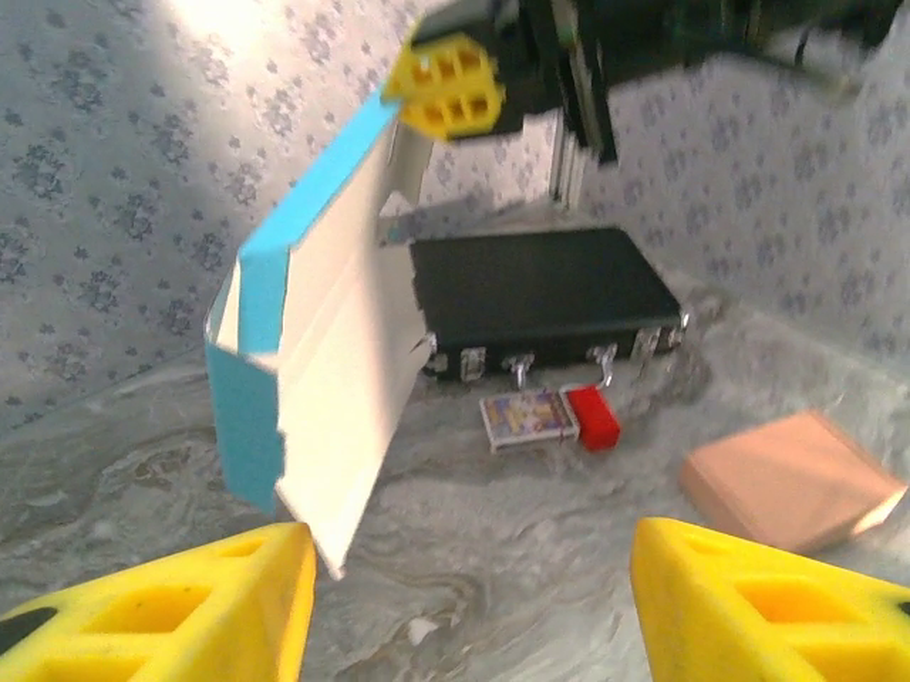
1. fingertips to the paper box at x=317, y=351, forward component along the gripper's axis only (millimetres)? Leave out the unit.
134
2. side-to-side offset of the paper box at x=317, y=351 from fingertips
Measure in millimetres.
left by 62
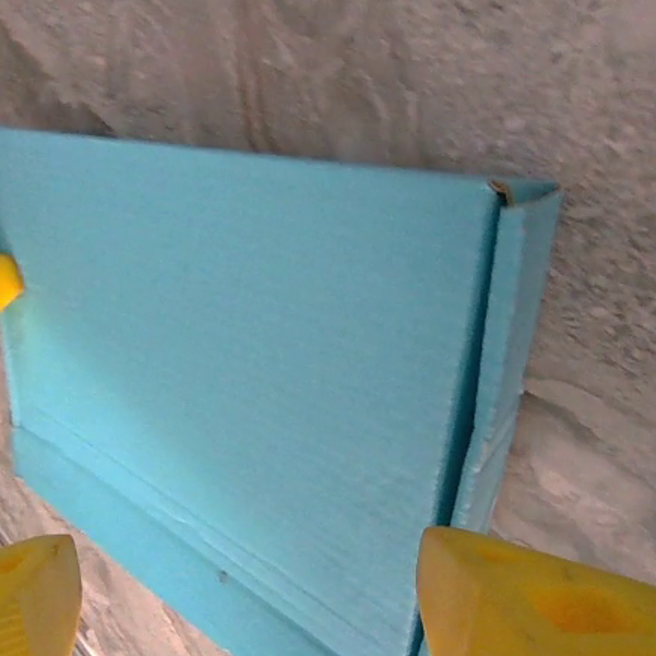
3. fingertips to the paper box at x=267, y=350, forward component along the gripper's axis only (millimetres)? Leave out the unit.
64
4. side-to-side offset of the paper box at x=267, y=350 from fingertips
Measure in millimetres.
right by 6
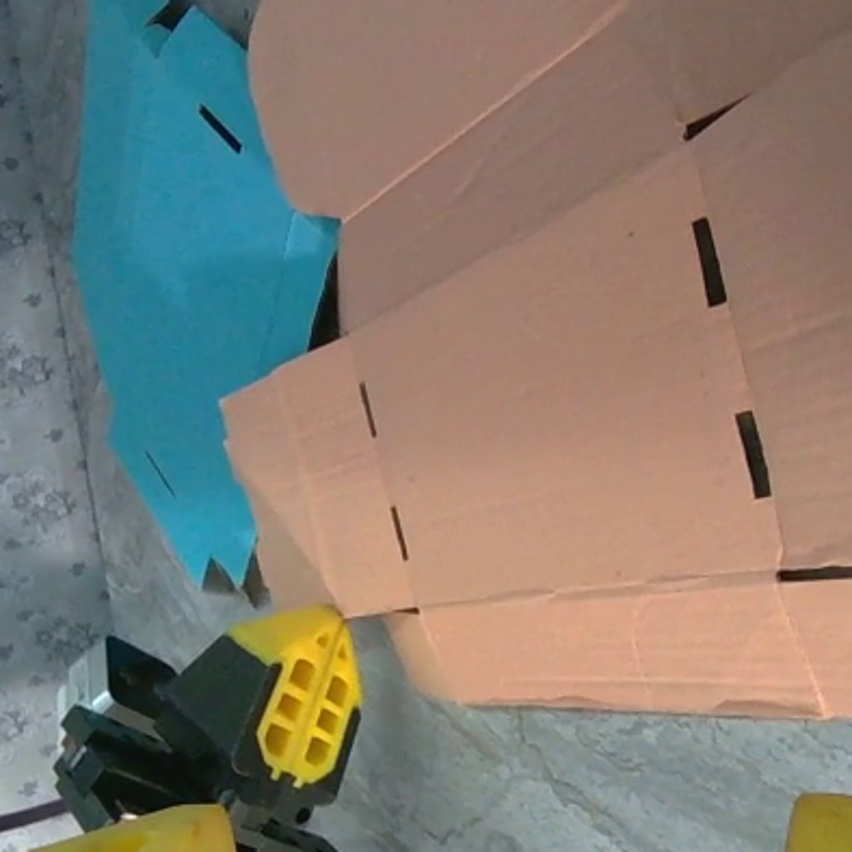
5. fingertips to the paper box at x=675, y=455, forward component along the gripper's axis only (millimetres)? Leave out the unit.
125
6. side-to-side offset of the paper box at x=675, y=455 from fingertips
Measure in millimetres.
right by 42
